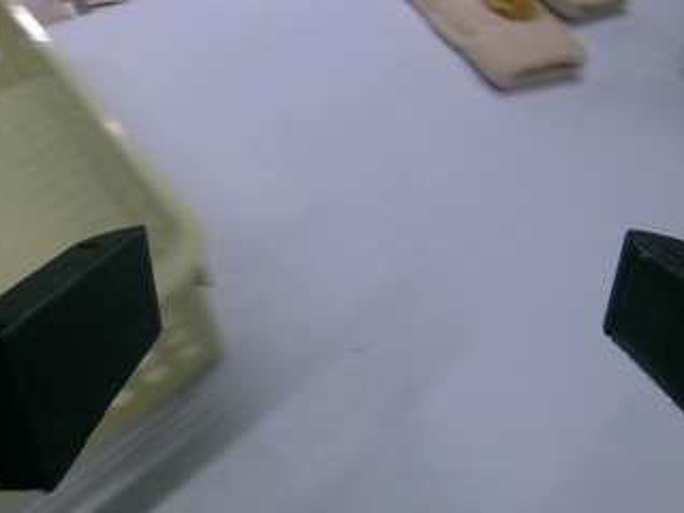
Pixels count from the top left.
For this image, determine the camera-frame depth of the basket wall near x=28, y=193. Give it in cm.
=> That's 25.9 centimeters.
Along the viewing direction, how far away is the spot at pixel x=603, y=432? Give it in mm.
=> I'd estimate 192 millimeters.
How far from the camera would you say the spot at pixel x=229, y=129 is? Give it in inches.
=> Somewhere near 11.7 inches.
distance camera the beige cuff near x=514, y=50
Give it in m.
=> It's 0.322 meters away.
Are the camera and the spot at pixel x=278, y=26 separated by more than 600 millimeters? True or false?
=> false
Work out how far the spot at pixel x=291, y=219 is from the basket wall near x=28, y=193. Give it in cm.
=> Looks like 14.8 centimeters.
